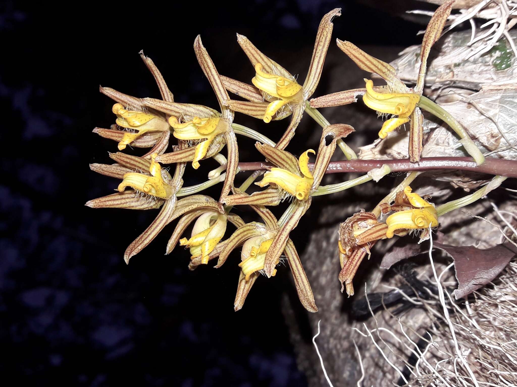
* **the curled yellow petal @ (275, 90) distance to camera (cm):** 15
* **sensor-to-spotted yellow lip @ (390, 106) distance (cm):** 15
* **length (the orchid flower @ (279, 83)) (cm):** 4
